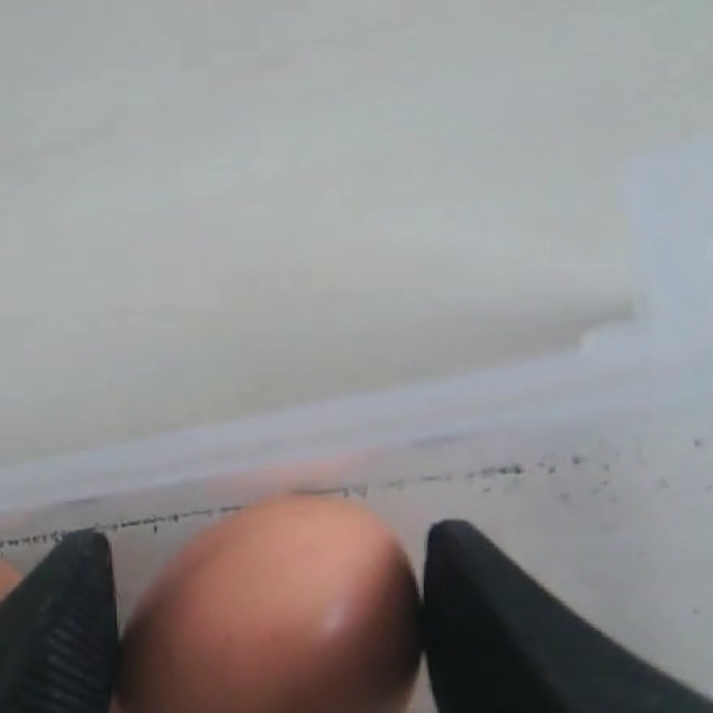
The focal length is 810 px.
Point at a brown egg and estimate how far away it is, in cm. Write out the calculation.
Location: (271, 644)
Opposite edges: (124, 642), (418, 642)
Size in the image = 418 - 124 = 294 px
Real size: about 4.1 cm
Distance = focal length * real size / size in the image = 810 * 4.1 / 294 = 11.3 cm
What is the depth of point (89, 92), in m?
0.193
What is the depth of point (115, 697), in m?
0.112
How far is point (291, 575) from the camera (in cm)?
10.9
